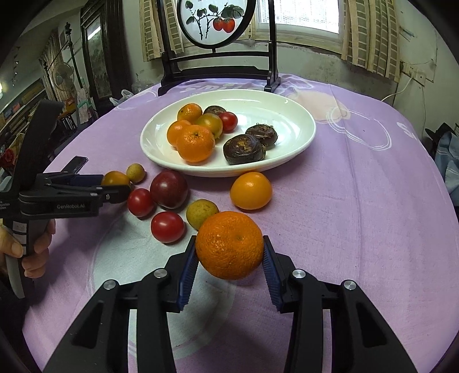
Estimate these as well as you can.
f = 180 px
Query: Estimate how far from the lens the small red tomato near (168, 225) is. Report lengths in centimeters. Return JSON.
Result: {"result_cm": 14.2}
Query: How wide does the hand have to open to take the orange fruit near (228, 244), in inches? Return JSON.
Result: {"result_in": 1.6}
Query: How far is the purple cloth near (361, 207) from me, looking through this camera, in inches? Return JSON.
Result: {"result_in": 6.2}
